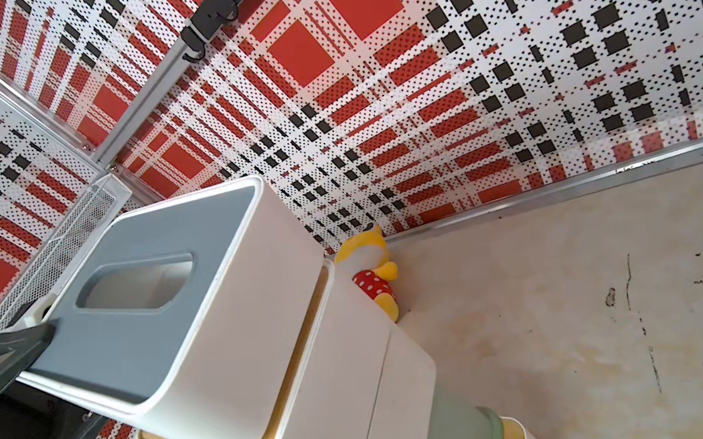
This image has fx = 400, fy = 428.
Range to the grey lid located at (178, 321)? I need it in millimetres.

Around 169 mm

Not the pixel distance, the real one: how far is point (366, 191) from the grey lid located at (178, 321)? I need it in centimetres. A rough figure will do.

Around 60 cm

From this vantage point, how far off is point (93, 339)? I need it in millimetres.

Around 200 mm

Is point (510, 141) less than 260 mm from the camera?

No

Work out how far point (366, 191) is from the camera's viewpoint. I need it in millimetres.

Around 750 mm

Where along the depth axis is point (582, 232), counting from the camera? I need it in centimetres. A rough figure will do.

Around 52 cm

